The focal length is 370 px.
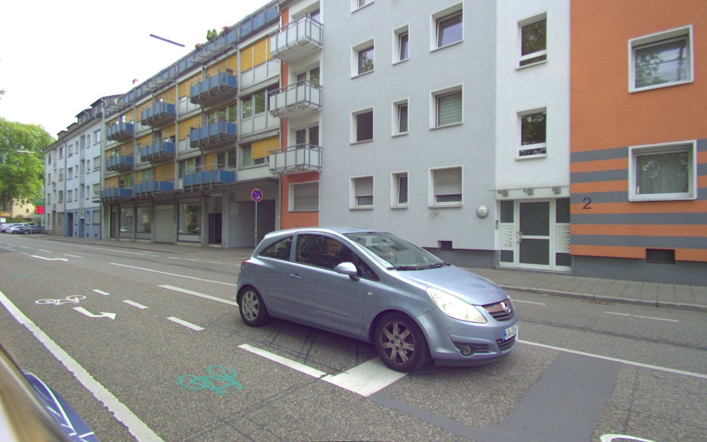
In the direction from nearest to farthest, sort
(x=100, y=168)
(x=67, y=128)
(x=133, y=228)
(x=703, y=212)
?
(x=703, y=212) → (x=133, y=228) → (x=100, y=168) → (x=67, y=128)

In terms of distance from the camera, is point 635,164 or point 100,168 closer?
point 635,164

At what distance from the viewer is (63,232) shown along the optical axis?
47174mm

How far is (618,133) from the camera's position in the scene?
964 centimetres

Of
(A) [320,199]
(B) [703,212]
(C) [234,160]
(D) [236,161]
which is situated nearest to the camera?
(B) [703,212]

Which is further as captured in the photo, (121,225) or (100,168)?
(100,168)

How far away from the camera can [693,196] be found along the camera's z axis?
867 cm

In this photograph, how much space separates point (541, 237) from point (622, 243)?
205 centimetres

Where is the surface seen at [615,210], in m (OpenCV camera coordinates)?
(7.04, -0.24, 9.66)

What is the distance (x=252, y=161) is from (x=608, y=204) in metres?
16.7

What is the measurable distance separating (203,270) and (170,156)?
17920mm

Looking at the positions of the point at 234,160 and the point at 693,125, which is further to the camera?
the point at 234,160

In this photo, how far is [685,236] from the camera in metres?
8.77

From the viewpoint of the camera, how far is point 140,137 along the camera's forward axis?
31379mm

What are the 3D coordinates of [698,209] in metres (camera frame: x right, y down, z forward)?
(8.23, -0.24, 8.63)

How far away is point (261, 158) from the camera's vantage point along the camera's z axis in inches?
806

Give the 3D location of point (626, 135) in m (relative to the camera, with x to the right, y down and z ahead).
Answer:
(7.21, -2.12, 9.52)

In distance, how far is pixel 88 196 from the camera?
41.0 meters

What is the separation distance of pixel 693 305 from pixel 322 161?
43.0 ft

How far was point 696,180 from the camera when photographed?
8.92 meters

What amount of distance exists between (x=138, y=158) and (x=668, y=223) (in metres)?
35.0

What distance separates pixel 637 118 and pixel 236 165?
1853 cm

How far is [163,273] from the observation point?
424 inches
